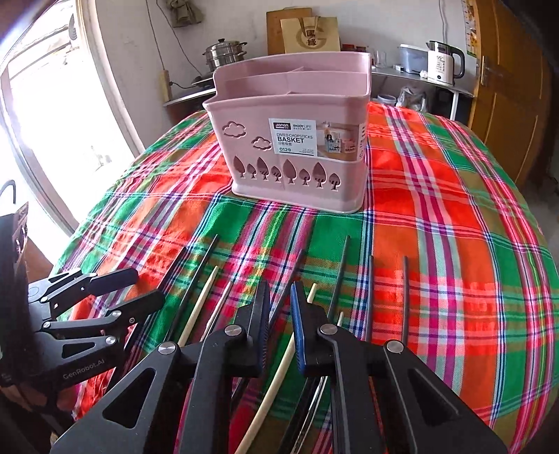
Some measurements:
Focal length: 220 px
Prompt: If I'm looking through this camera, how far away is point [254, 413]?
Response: 3.9 inches

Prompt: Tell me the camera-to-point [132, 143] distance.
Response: 41.1 inches

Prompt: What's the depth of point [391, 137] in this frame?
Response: 11.1 inches

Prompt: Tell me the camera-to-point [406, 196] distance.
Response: 7.5 inches

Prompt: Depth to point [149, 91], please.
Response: 37.0 inches

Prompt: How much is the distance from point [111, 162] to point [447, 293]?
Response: 151.4 inches

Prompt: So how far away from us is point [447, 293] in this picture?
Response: 4.8 inches

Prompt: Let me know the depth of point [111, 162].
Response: 98.7 inches

